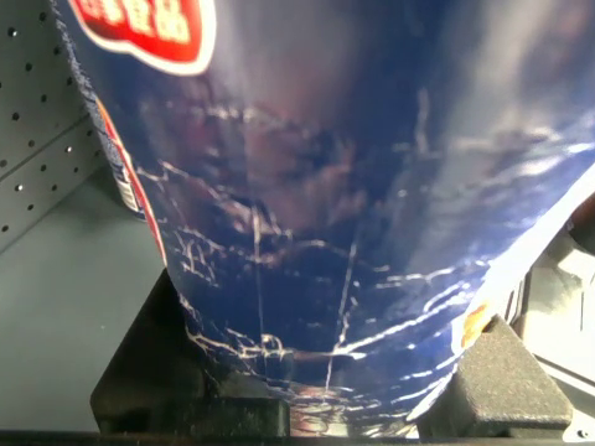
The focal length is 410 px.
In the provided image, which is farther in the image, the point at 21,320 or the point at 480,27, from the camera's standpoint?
the point at 21,320

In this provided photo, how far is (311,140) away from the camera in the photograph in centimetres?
4.0

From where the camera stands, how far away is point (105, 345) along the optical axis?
270 millimetres

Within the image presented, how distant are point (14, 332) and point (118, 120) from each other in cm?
29.4

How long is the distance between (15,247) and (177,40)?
34.6 cm

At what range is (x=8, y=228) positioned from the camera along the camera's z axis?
0.301m

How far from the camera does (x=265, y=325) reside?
60mm

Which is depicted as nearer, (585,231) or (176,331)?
(176,331)

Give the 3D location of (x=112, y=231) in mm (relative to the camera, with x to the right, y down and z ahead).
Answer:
(-155, 7, 329)

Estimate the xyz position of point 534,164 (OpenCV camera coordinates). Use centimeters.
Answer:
(2.3, -0.6, 4.1)

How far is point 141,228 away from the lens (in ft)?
1.097

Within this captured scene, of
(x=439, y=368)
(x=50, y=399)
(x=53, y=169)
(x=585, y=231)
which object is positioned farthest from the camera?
(x=585, y=231)

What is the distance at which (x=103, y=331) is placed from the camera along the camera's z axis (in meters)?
0.275

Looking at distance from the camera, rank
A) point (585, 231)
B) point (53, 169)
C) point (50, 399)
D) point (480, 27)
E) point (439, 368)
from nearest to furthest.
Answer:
1. point (480, 27)
2. point (439, 368)
3. point (50, 399)
4. point (53, 169)
5. point (585, 231)

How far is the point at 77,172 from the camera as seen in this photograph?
34.4 cm

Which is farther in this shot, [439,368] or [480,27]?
[439,368]

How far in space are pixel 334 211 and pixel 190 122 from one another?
1.8 cm

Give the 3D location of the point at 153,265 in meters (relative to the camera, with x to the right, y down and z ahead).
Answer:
(-0.114, 0.034, 0.313)

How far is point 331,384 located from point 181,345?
0.030 metres

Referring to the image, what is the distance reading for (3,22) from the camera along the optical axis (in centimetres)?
24.4

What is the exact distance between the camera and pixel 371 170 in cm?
4.2

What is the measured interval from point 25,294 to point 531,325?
0.479 m

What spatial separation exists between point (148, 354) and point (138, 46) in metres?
0.057
